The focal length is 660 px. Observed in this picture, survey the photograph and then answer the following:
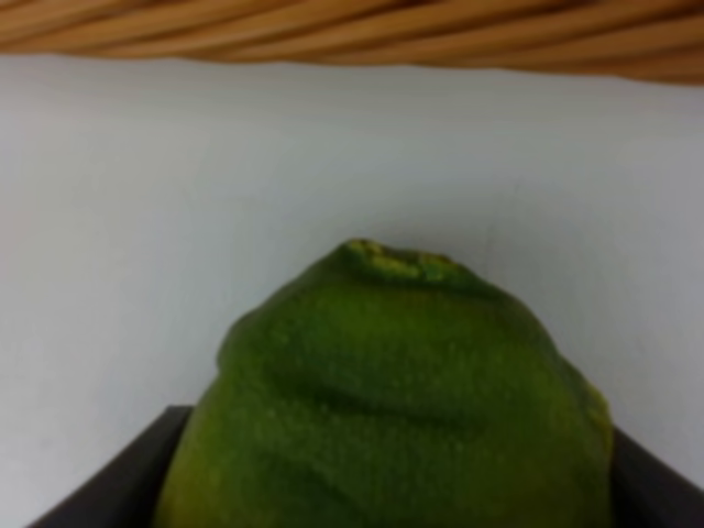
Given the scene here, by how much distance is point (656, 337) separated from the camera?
0.117 metres

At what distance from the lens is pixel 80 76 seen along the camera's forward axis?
114 mm

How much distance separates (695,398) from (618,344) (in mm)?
16

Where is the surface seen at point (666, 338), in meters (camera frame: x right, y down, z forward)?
(0.055, 0.012, 0.117)

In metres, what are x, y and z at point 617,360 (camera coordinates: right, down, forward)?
(0.047, 0.016, 0.116)

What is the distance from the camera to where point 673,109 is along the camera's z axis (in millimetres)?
119

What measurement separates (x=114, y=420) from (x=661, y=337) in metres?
0.094

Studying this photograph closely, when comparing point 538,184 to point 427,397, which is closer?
point 427,397

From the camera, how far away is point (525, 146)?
11.5 cm

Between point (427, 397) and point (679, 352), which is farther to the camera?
point (679, 352)

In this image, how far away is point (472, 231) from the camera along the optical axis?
0.116 metres

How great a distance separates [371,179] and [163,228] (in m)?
0.036

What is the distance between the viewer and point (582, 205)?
0.380ft

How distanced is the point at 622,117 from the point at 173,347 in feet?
0.288

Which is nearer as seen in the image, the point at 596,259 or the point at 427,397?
the point at 427,397

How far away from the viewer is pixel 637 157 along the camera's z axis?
11.7 cm

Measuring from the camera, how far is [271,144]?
115mm
